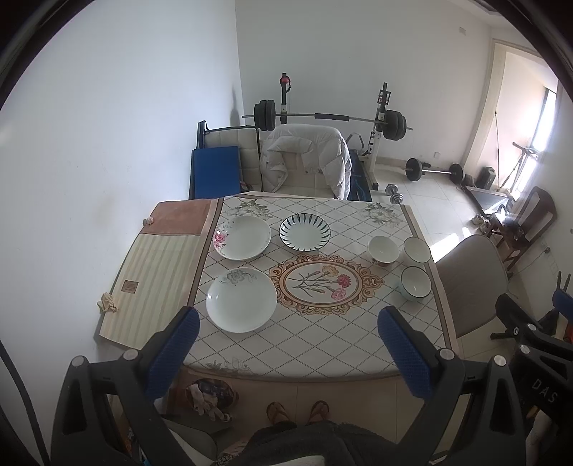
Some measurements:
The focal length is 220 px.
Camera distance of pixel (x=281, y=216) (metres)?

~0.856 m

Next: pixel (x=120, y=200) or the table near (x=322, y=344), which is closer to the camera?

the table near (x=322, y=344)

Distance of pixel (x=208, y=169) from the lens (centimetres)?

~126.7 cm

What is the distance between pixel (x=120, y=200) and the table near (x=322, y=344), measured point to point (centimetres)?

~87.4 cm

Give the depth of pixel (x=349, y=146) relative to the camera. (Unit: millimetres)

~2310 mm

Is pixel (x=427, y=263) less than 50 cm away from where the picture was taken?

nope

